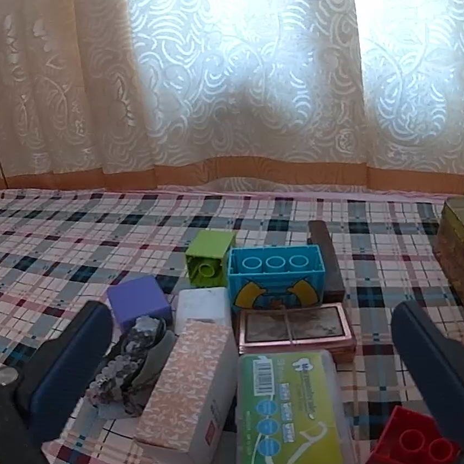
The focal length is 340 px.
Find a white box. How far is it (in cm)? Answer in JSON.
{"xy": [198, 304], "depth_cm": 21.6}
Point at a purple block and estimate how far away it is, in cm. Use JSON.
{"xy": [133, 299], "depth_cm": 22.0}
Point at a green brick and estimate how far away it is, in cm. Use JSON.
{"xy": [206, 255], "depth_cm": 25.2}
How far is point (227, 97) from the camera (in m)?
0.410
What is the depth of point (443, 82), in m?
0.319
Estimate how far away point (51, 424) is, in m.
0.057
